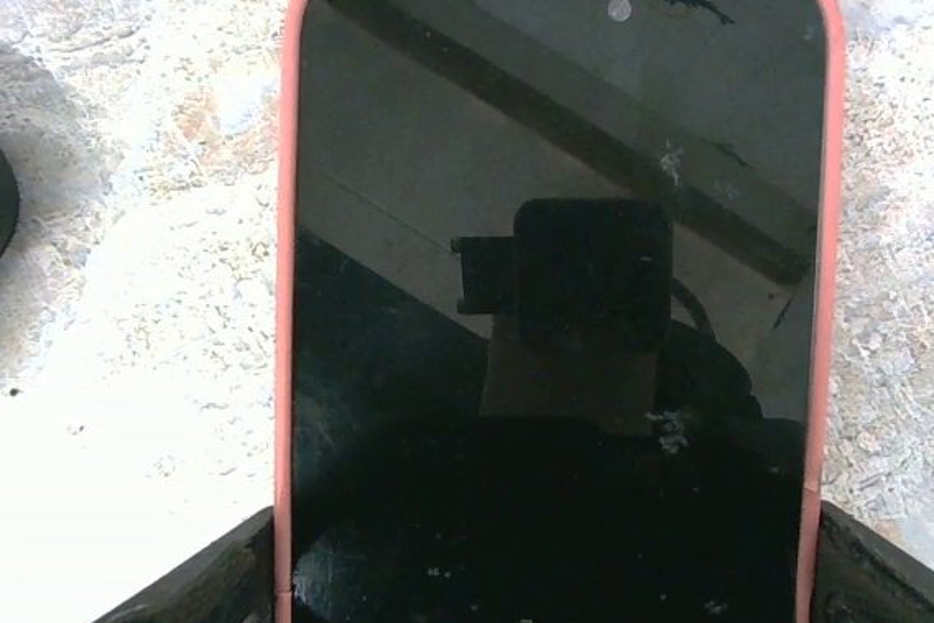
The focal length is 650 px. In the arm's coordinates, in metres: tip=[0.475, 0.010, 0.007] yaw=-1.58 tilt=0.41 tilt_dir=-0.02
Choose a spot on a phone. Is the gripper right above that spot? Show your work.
Phone: pixel (551, 321)
Where the gripper would land: (546, 540)
Offset right in the picture ≈ 0.001 m
Offset up in the picture ≈ 0.033 m
Picture right, in the arm's axes = (cos(yaw), sin(yaw)) = (cos(-1.58), sin(-1.58)) = (-0.009, -1.000)
Picture up, in the arm's axes = (-sin(yaw), cos(yaw)) = (1.000, -0.009)
Move = offset right × picture right + offset up × picture up = 0.001 × (-0.009, -1.000) + 0.033 × (1.000, -0.009) = (0.033, -0.001) m
Goal = tip + move = (0.475, 0.010) + (0.033, -0.001) = (0.508, 0.009) m
Length of the move = √(0.033² + (-0.001)²) = 0.033 m
Lined up (within 0.02 m)? 0.033 ≥ 0.02, so no
